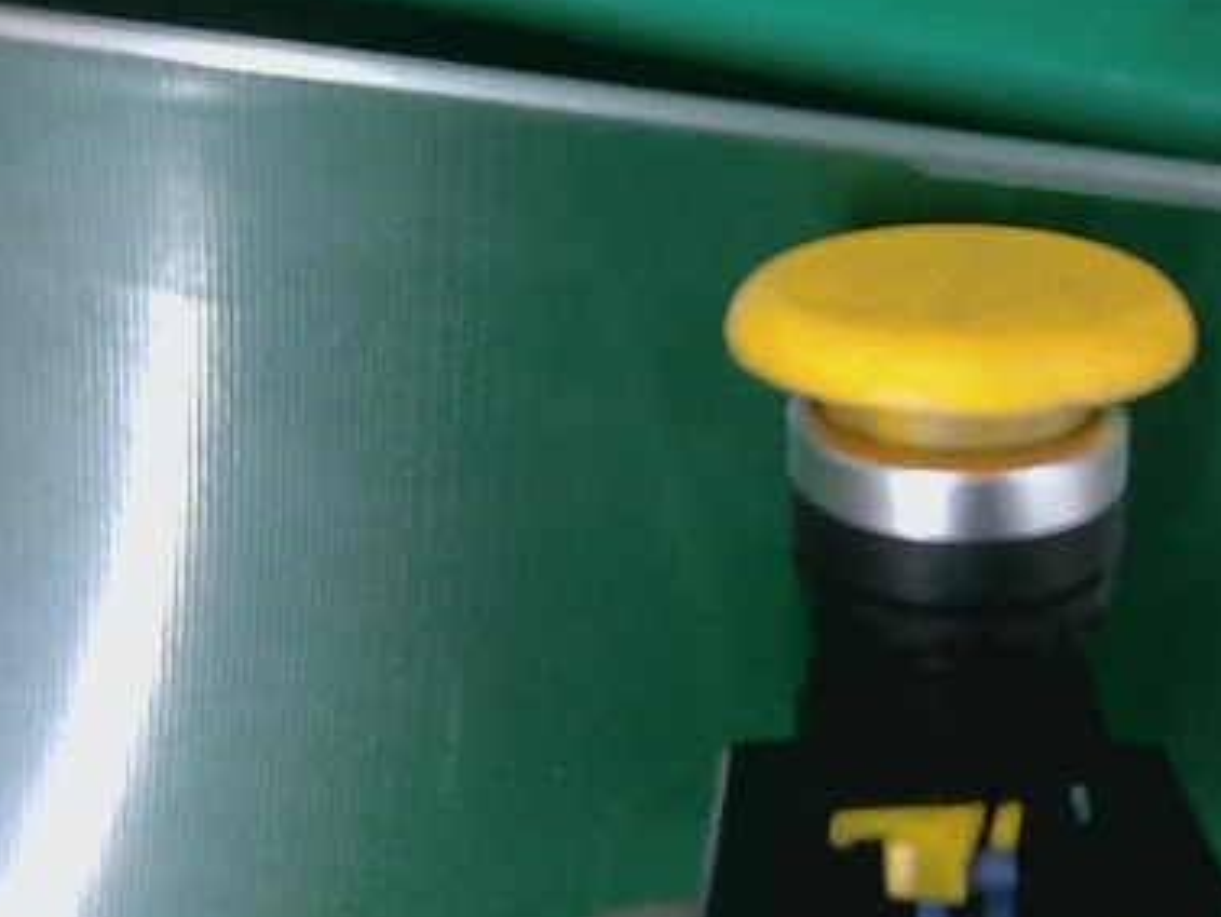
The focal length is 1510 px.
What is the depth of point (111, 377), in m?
0.154
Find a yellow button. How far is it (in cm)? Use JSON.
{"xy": [937, 335], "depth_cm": 13.0}
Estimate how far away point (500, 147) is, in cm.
14.9
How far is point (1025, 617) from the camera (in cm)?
13.4
